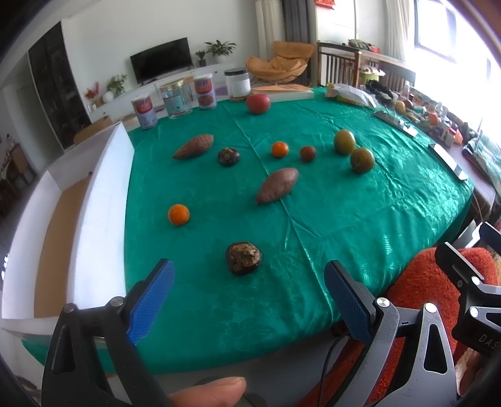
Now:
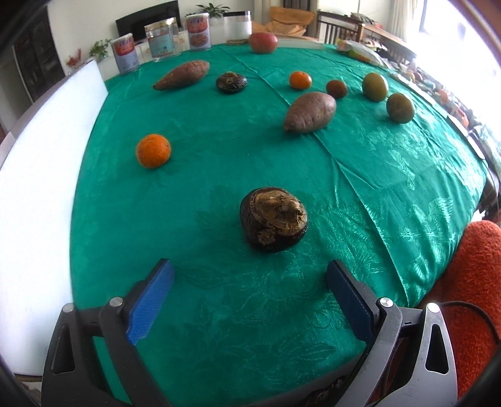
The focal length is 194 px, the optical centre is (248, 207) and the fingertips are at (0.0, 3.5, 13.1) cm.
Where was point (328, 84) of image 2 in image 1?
[301, 151]
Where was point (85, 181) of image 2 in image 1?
[131, 229]
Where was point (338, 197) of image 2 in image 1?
[286, 244]
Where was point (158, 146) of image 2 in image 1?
[182, 213]
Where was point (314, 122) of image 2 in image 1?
[276, 195]
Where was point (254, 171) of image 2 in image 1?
[238, 230]
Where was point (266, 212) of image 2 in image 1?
[236, 255]
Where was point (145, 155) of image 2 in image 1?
[174, 218]
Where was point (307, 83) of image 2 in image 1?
[285, 152]
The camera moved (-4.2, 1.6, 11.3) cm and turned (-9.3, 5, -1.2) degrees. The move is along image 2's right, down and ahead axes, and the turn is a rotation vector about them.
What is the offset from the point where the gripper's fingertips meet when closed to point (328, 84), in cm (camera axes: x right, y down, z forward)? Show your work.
Same point in image 1: (301, 151)
Lens distortion: too large to triangulate
Estimated depth ≈ 21.6 cm
Right of the camera ≈ 11.4 cm
Down from the camera ≈ -17.3 cm
Offset = (right, down, depth) - fingertips = (11.4, -17.3, 21.6) - (0.0, 3.5, 13.1) = (11.4, -20.8, 8.5) cm
Between the fingers? no
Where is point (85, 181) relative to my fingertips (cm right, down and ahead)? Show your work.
Same point in image 1: (131, 229)
Lens distortion: too large to triangulate
Estimated depth ≈ 15.8 cm
Right of the camera ≈ -18.2 cm
Down from the camera ≈ -2.9 cm
Offset = (right, down, depth) - fingertips = (-18.2, -2.9, 15.8) - (0.0, 3.5, 13.1) = (-18.2, -6.4, 2.7) cm
Between the fingers? no
